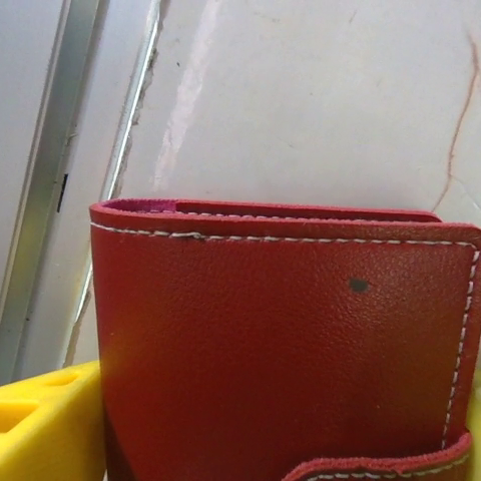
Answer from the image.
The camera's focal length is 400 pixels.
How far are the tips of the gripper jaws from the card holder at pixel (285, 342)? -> 3.4 cm.
